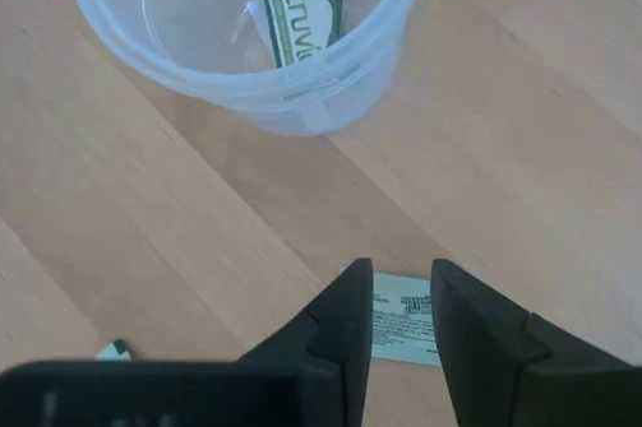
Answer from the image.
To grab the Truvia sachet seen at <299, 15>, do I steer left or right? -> The answer is left.
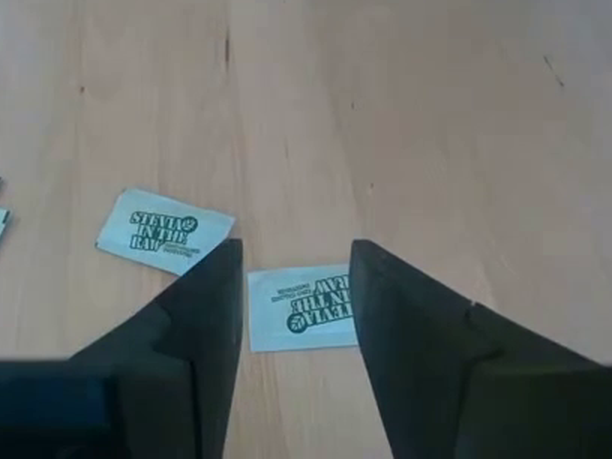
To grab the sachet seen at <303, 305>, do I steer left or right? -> The answer is right.
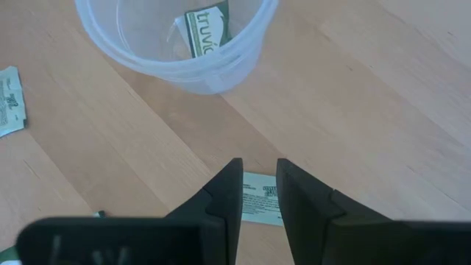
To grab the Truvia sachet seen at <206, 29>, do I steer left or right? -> The answer is left.
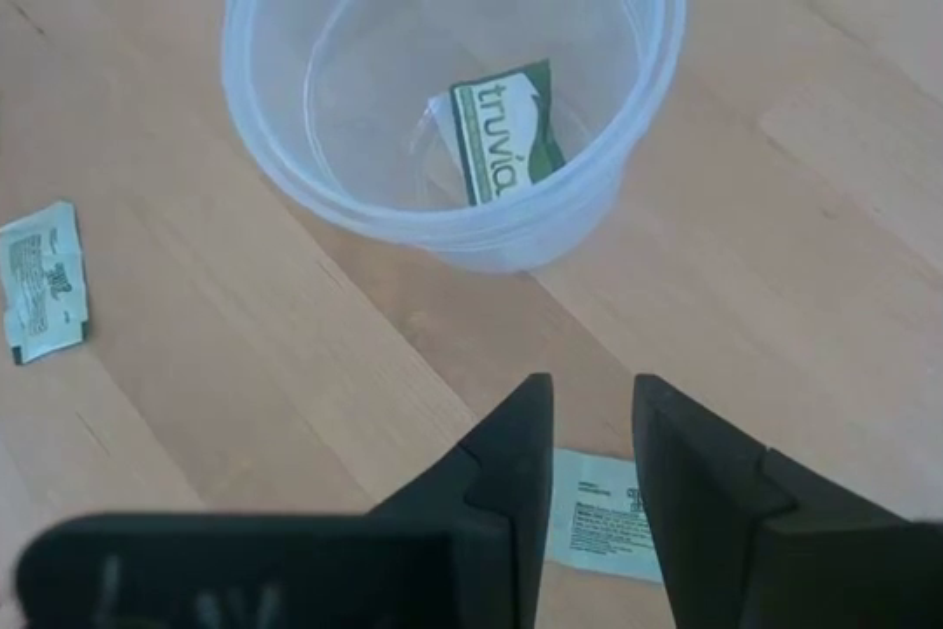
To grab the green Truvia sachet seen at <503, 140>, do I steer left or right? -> The answer is left.
